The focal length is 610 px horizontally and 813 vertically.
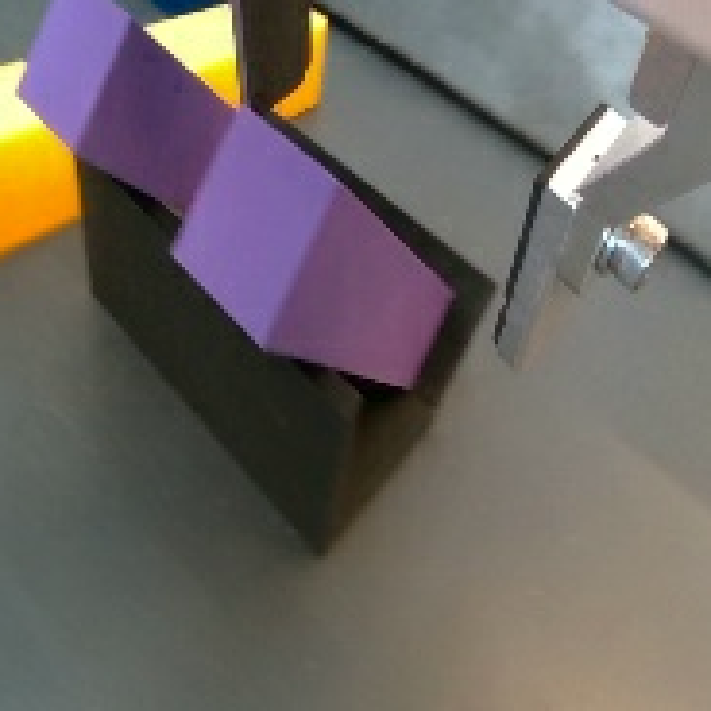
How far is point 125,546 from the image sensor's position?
0.568 ft

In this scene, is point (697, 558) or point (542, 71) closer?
point (697, 558)

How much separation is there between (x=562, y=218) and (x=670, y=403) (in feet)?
0.540

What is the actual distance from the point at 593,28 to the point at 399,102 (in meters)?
0.113

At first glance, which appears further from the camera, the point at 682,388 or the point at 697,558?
the point at 682,388

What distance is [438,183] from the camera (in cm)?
31.2

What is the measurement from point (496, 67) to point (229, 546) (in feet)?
0.897

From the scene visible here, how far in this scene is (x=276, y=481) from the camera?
0.183 metres

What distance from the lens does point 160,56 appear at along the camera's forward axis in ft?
0.519

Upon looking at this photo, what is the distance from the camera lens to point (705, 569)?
20.4 centimetres

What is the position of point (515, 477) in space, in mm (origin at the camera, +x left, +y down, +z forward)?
(-56, 31, 212)

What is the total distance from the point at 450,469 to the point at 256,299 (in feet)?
0.346

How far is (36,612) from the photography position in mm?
159

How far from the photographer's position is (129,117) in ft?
0.522

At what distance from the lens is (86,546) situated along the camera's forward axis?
0.171 metres

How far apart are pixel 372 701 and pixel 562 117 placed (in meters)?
0.268

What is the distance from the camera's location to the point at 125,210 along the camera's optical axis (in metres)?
0.186

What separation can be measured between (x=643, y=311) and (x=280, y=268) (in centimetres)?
21.6

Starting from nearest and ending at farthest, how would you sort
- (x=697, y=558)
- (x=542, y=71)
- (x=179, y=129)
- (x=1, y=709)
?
(x=1, y=709)
(x=179, y=129)
(x=697, y=558)
(x=542, y=71)

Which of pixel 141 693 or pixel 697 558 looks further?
pixel 697 558

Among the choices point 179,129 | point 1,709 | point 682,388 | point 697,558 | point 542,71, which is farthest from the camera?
point 542,71

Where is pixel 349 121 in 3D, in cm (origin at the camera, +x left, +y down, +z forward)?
(0.3, -9.8, 33.4)

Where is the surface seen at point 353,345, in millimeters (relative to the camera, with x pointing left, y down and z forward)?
(1, -2, 160)
